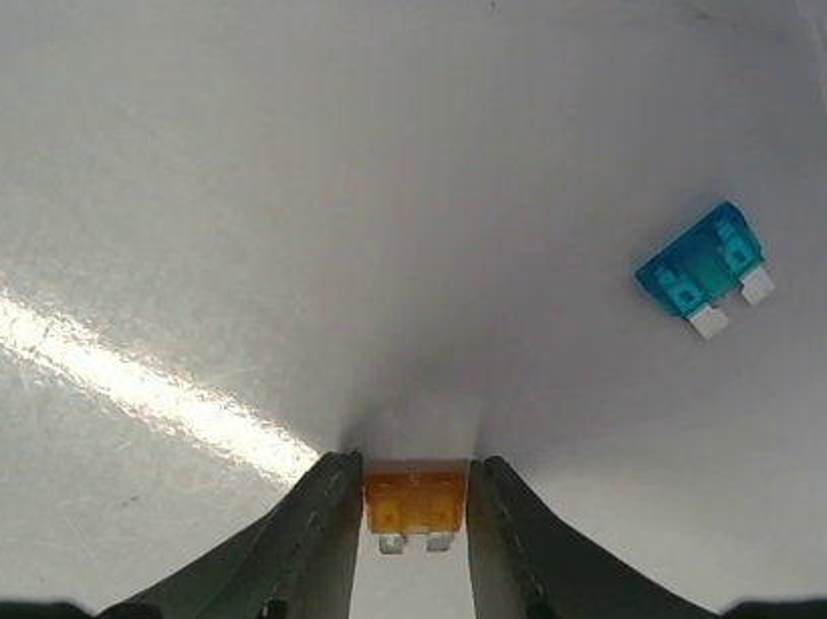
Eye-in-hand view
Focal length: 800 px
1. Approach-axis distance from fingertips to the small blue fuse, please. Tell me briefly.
Around 0.6 in to go.
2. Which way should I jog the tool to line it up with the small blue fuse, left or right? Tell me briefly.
Hmm, right.
